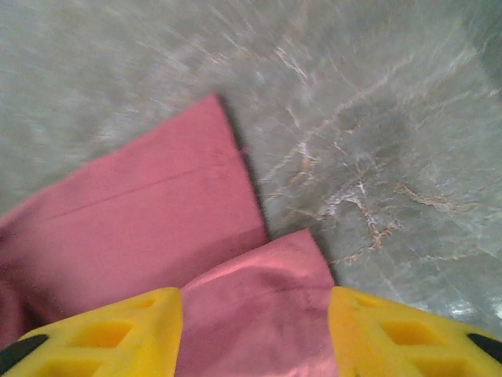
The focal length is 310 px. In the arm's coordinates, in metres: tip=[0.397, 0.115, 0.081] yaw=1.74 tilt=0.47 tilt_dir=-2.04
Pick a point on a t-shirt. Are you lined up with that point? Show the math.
T-shirt: at (141, 220)
Where the gripper would land: (301, 239)
Error right in the picture ≈ -0.099 m
Error up in the picture ≈ -0.002 m
Picture right, in the arm's axes = (cos(yaw), sin(yaw)) = (cos(1.74), sin(1.74)) = (-0.168, 0.986)
Picture up, in the arm's axes = (-sin(yaw), cos(yaw)) = (-0.986, -0.168)
Move = error right × picture right + error up × picture up = -0.099 × (-0.168, 0.986) + (-0.002) × (-0.986, -0.168) = (0.019, -0.097) m
New position = tip + move = (0.397, 0.115) + (0.019, -0.097) = (0.416, 0.018) m
Length of the move = √(0.019² + (-0.097)²) = 0.099 m
Lined up (within 0.02 m)? 0.099 ≥ 0.02, so no
